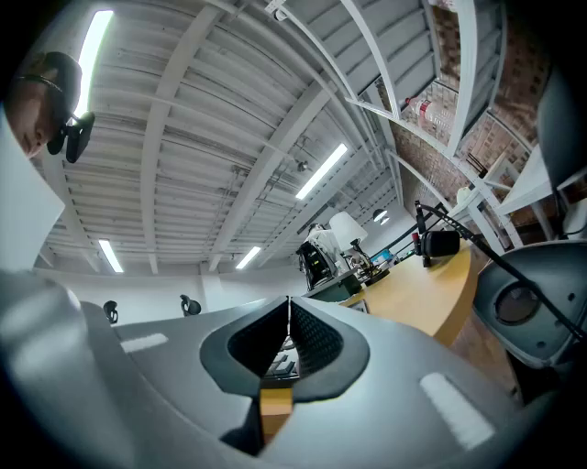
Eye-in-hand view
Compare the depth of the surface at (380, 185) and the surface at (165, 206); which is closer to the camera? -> the surface at (165, 206)
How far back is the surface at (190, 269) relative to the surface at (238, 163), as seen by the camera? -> 1.52 m
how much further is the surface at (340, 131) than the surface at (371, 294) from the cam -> 1.83 m
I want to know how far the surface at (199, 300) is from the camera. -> 3.23 m
